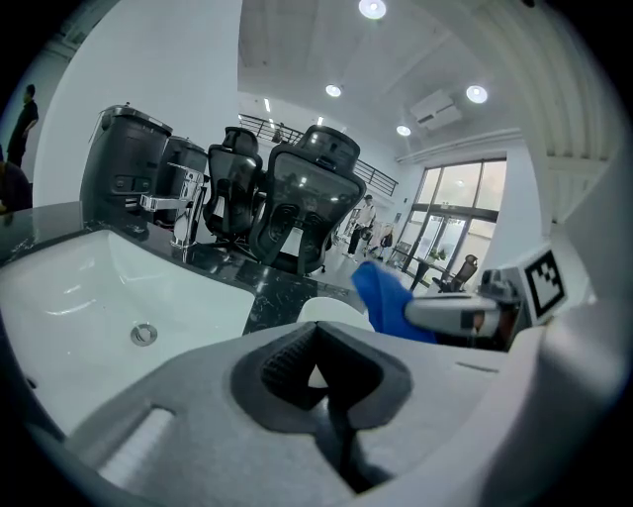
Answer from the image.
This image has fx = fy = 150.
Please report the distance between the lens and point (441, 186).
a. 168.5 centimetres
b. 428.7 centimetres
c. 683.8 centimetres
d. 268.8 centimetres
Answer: b
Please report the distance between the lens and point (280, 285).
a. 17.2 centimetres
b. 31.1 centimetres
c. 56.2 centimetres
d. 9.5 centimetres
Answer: b
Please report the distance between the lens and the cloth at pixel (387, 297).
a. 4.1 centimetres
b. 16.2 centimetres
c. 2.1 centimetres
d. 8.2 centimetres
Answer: b
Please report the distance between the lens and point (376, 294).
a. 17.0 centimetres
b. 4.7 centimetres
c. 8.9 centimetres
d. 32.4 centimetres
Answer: a
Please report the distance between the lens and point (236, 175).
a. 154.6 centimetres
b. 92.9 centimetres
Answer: b
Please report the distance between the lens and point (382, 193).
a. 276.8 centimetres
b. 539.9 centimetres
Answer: b
